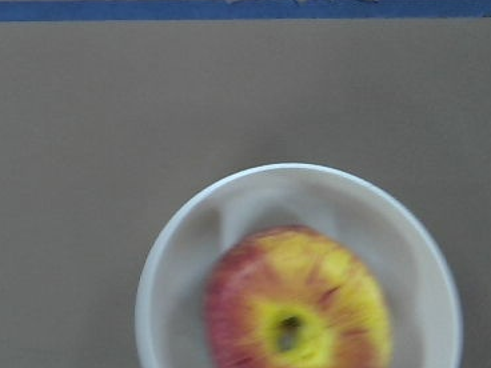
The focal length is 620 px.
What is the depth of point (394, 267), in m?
0.283
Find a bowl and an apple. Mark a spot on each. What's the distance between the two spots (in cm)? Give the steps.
Bowl: at (327, 199), depth ≈ 29.0 cm
Apple: at (298, 326), depth ≈ 25.6 cm
Gap in the image plane ≈ 5.1 cm
Depth gap = 29.0 - 25.6 = 3.4 cm
Straight-line distance = √(gap in the image plane² + depth gap²) = √(5.1² + 3.4²) = 6.1 cm
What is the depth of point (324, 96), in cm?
33.0
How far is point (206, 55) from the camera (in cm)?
33.3
